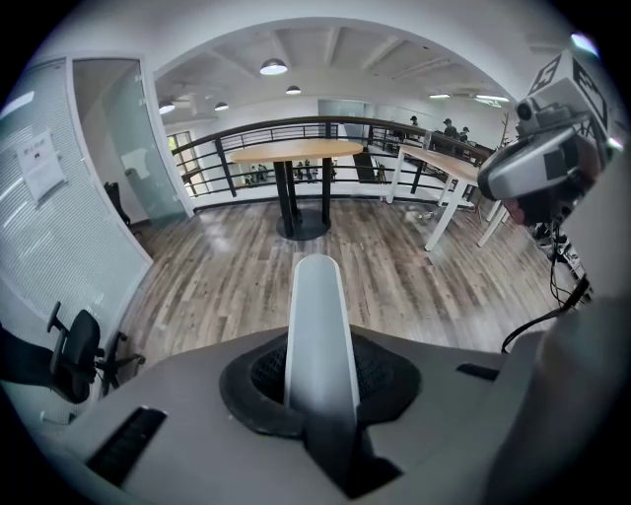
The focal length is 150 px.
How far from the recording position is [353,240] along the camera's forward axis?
132.7 cm

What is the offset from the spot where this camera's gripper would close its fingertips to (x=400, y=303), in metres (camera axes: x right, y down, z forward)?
(0.552, 0.282, 0.774)

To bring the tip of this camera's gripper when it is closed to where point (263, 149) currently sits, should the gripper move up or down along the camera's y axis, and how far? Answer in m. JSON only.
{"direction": "up", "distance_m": 0.817}

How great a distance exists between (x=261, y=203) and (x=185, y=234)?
1062mm

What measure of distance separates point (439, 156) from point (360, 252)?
1316 mm

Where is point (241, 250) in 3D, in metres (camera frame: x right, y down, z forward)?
(-0.682, -0.027, 1.264)

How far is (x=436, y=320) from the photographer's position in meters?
0.77

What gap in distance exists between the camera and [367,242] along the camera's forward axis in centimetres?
130.9

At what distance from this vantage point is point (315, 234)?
1.35m

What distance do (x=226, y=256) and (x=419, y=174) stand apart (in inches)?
100.60

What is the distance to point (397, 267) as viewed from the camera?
43.08 inches

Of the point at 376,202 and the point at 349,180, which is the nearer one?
the point at 376,202

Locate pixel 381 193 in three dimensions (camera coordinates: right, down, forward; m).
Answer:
(0.894, -0.819, 1.883)

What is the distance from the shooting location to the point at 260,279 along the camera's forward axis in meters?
1.04

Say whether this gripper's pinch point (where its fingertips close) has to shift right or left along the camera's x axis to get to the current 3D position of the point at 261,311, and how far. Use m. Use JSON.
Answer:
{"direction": "left", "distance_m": 0.353}

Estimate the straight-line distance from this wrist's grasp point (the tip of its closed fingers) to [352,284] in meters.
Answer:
0.94

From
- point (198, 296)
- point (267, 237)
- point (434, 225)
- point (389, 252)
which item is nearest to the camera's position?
point (198, 296)

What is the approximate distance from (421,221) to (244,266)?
1961 mm

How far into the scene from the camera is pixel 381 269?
1.09 metres

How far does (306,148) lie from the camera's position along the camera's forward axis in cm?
83.0

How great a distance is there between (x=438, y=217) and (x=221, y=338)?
8.472 feet

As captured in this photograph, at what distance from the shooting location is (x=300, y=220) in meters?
1.52

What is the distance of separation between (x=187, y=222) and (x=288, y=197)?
1708 millimetres

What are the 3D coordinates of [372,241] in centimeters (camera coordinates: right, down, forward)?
(51.5, -10.9, 132.0)

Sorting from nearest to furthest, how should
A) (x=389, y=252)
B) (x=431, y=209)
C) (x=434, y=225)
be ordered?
(x=389, y=252)
(x=434, y=225)
(x=431, y=209)

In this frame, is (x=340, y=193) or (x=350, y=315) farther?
(x=340, y=193)

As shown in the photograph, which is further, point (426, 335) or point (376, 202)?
point (376, 202)
